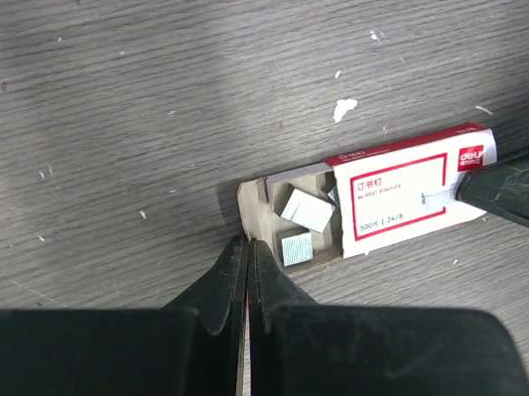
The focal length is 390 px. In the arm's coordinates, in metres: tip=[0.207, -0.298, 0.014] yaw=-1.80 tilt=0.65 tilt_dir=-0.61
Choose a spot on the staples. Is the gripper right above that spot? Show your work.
Staples: pixel (306, 209)
Where the gripper would land: (243, 243)
Error right in the image ≈ 0.022 m
Error up in the image ≈ 0.014 m
Image right, in the arm's axes = (cos(yaw), sin(yaw)) = (cos(-1.80), sin(-1.80)) = (-0.227, -0.974)
Image up, in the arm's axes = (-sin(yaw), cos(yaw)) = (0.974, -0.227)
Move = error right × image right + error up × image up = 0.022 × (-0.227, -0.974) + 0.014 × (0.974, -0.227) = (0.009, -0.025) m
Goal = tip + move = (0.207, -0.298) + (0.009, -0.025) = (0.216, -0.323) m
Length of the move = √(0.009² + (-0.025)²) = 0.027 m
Lined up (within 0.02 m)? 0.027 ≥ 0.02, so no
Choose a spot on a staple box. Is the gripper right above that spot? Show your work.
Staple box: pixel (400, 195)
Where the gripper would land: (243, 243)
Error right in the image ≈ 0.059 m
Error up in the image ≈ 0.019 m
Image right, in the arm's axes = (cos(yaw), sin(yaw)) = (cos(-1.80), sin(-1.80)) = (-0.227, -0.974)
Image up, in the arm's axes = (-sin(yaw), cos(yaw)) = (0.974, -0.227)
Move = error right × image right + error up × image up = 0.059 × (-0.227, -0.974) + 0.019 × (0.974, -0.227) = (0.005, -0.062) m
Goal = tip + move = (0.207, -0.298) + (0.005, -0.062) = (0.212, -0.360) m
Length of the move = √(0.005² + (-0.062)²) = 0.062 m
Lined up (within 0.02 m)? 0.062 ≥ 0.02, so no
